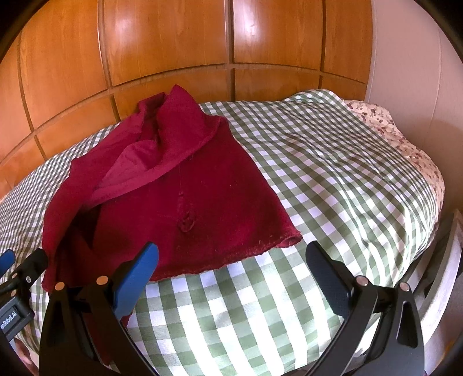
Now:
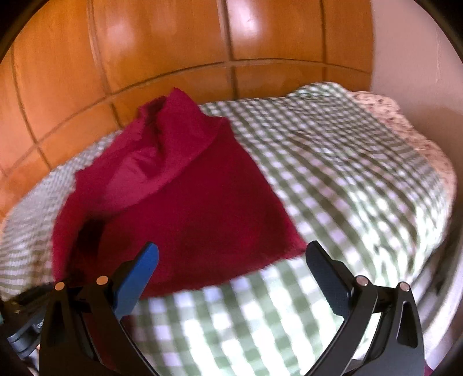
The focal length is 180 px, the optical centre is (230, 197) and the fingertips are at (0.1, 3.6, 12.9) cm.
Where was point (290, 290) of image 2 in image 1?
[284, 277]
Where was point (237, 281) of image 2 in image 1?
[233, 266]
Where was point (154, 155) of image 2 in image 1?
[153, 147]
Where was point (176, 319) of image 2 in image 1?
[171, 304]
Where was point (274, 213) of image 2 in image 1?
[269, 205]
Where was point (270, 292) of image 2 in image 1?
[266, 278]
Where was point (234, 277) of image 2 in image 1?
[230, 262]
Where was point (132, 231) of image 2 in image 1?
[129, 217]
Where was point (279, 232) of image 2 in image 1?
[274, 222]
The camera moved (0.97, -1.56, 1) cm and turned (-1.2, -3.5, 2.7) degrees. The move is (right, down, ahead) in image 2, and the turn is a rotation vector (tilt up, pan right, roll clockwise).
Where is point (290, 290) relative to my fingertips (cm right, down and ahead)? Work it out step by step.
In image 1: (284, 277)
Lens distortion: too large to triangulate
Depth ≈ 14.4 cm
Right of the camera ≈ 5.6 cm
Down from the camera ≈ 8.6 cm
From the fingertips = (right, down, depth) − fingertips = (5.6, 8.6, 14.4) − (0.1, 3.6, 12.9) = (5.5, 5.0, 1.5) cm
Would closing now pinch that exact spot? no
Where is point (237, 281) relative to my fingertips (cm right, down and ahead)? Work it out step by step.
In image 1: (233, 266)
Lens distortion: too large to triangulate
Depth ≈ 15.6 cm
Right of the camera ≈ 0.7 cm
Down from the camera ≈ 7.9 cm
From the fingertips = (right, down, depth) − fingertips = (0.7, 7.9, 15.6) − (0.1, 3.6, 12.9) = (0.6, 4.3, 2.7) cm
Would closing now pinch that exact spot? no
